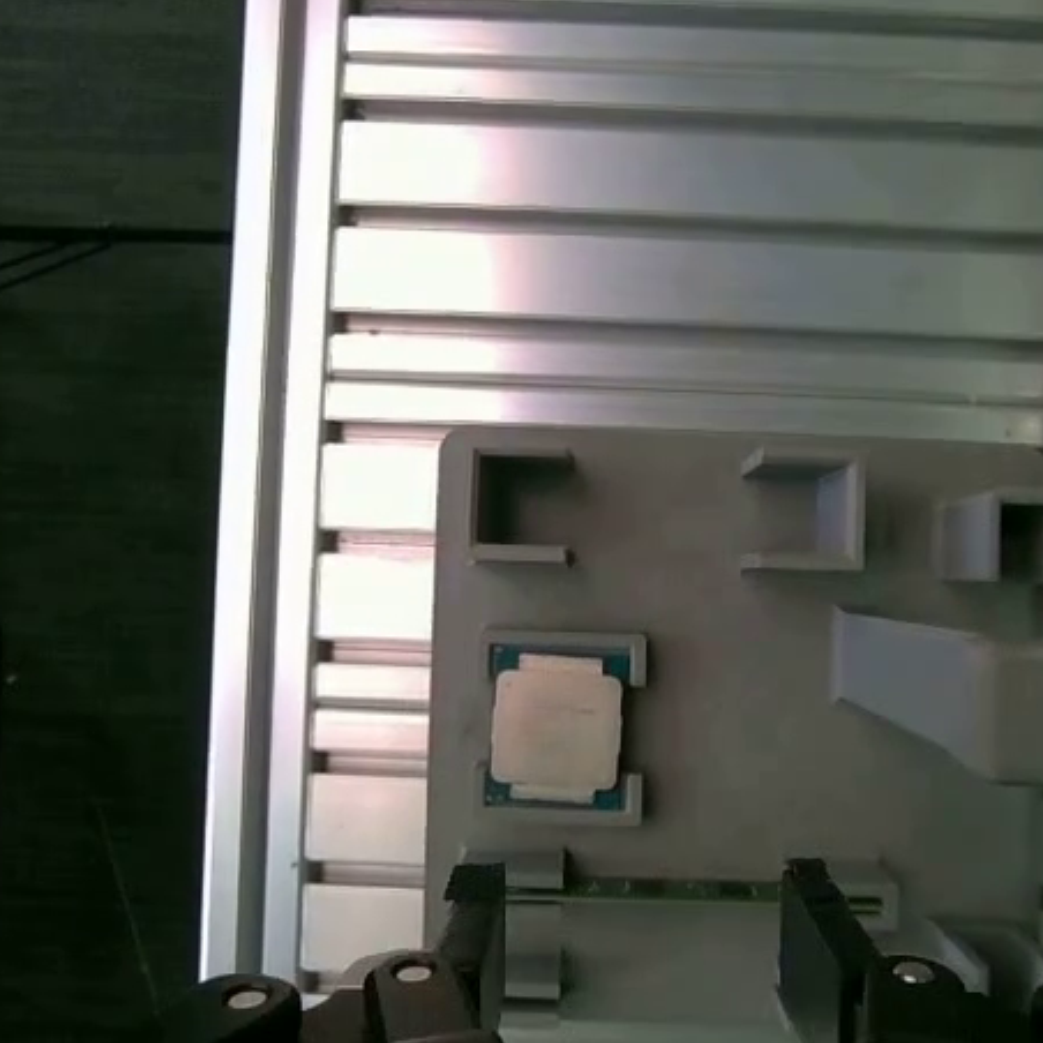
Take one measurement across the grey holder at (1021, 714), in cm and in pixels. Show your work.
Physical size ~ 2.7 cm
Opposite edges: (962, 763), (980, 635)
Apparent size = sqrt((980 - 962)**2 + (763 - 635)**2) = 129 px
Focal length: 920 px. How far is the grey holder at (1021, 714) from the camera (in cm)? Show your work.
Distance = focal length * physical size / apparent size = 920 * 2.7 / 129 = 19.3 cm
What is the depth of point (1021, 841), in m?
0.32
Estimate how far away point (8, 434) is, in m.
1.19
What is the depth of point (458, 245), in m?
0.34
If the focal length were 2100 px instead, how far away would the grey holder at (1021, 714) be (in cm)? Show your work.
Distance = focal length * physical size / apparent size = 2100 * 2.7 / 129 = 44.0 cm
